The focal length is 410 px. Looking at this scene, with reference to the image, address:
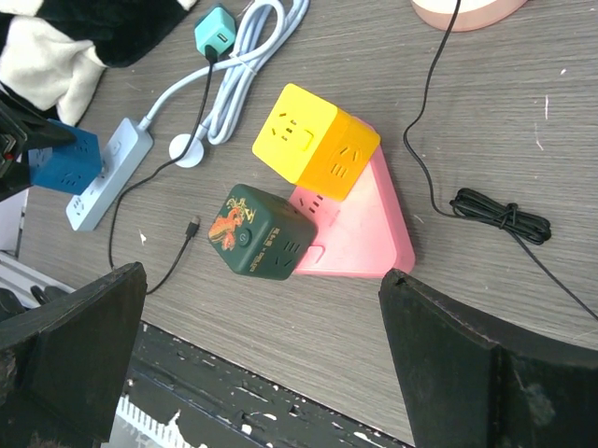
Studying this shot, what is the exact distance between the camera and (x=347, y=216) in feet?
1.03

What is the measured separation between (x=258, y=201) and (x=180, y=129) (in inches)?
9.01

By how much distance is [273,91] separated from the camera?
0.41 m

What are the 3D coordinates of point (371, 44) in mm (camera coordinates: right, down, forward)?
(63, -157, 360)

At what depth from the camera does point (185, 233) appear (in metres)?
0.46

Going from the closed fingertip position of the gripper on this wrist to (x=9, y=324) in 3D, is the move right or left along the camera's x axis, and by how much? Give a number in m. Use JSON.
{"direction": "left", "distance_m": 0.053}

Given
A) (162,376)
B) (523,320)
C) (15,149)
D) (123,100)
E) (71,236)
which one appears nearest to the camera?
(523,320)

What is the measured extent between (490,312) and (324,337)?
5.35 inches

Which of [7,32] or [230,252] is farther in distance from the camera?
[7,32]

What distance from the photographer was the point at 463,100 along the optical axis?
1.045 feet

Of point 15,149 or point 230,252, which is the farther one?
point 15,149

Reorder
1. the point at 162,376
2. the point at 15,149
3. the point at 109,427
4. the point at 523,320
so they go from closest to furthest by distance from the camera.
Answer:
the point at 109,427 → the point at 523,320 → the point at 15,149 → the point at 162,376

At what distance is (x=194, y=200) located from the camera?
455 millimetres

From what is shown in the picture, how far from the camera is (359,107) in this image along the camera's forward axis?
36.1 cm

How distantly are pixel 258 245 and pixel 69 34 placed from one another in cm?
42.2

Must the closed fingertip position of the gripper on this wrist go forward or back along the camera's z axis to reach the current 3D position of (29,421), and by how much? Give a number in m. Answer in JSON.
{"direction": "back", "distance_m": 0.074}

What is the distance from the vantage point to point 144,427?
46.5 centimetres

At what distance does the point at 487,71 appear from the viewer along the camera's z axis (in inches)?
12.26

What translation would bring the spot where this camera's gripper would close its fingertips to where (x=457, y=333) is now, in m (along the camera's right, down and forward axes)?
(0.049, 0.005, -0.056)

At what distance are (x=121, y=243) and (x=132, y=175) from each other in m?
0.09

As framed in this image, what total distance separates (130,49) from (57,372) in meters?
0.53

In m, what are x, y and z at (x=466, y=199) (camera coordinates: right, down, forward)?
(0.121, -0.018, 0.303)

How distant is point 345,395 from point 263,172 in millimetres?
223

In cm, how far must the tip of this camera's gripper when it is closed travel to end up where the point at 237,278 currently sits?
27.4

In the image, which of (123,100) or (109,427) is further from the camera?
(123,100)

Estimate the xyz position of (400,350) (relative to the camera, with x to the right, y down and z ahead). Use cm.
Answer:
(3.2, 4.0, 13.0)

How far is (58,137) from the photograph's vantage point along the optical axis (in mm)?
417
